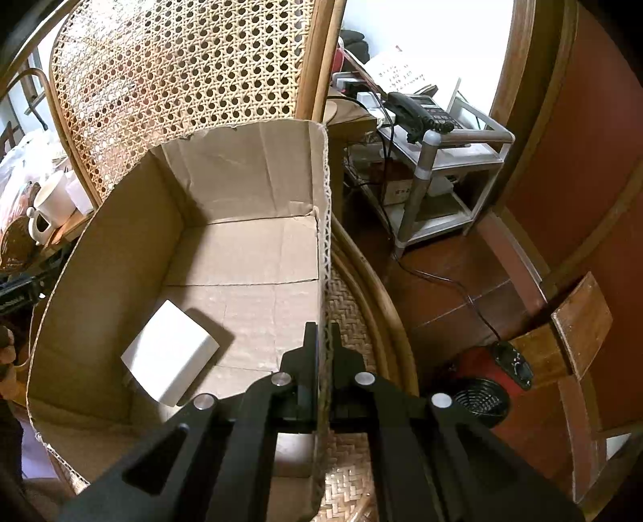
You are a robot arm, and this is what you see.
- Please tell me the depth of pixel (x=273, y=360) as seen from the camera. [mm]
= 166
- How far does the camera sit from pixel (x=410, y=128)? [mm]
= 472
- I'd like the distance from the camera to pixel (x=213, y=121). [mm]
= 207
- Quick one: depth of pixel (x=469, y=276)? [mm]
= 694
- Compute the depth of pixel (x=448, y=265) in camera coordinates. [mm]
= 716
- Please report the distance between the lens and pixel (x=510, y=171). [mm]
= 656
